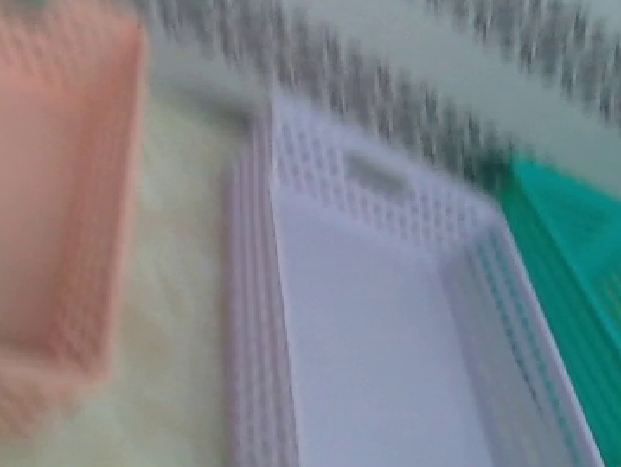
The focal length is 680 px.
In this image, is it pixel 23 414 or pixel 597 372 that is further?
pixel 597 372

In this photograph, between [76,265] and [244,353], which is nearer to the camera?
[76,265]

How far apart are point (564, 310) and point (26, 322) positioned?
0.446 meters

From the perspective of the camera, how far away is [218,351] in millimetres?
430

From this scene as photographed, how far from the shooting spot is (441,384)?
1.797 ft

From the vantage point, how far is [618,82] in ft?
2.227

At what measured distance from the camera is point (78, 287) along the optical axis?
0.356 m

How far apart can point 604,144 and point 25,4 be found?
581mm

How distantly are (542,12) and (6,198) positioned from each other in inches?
18.64

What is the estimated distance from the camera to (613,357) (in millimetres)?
553

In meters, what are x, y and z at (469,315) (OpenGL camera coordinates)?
(0.139, -0.073, -0.609)

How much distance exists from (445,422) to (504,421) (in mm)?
50

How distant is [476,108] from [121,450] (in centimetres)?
48.2

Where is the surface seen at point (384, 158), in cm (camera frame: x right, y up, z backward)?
(6.1, 6.3, -57.8)

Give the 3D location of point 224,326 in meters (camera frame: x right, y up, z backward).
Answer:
(-0.058, -0.061, -0.447)

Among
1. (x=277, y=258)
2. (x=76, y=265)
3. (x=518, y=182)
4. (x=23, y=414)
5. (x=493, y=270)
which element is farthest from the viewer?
(x=518, y=182)

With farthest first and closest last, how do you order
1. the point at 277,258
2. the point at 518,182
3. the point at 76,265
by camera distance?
the point at 518,182, the point at 277,258, the point at 76,265

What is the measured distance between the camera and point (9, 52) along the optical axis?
1.466ft

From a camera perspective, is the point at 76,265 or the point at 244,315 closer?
the point at 76,265

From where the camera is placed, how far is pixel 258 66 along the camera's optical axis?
24.15 inches

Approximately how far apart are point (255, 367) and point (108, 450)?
0.093 metres

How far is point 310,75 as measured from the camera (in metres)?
0.627

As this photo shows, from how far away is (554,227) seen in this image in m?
0.627
